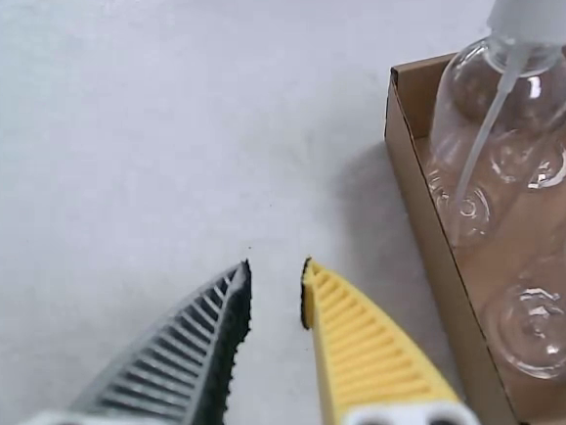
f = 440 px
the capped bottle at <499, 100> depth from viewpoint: 0.13 m
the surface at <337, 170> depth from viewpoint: 0.25 m
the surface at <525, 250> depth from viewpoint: 0.21 m
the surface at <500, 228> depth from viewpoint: 0.21 m
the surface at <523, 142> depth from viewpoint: 0.14 m
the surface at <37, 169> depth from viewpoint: 0.27 m
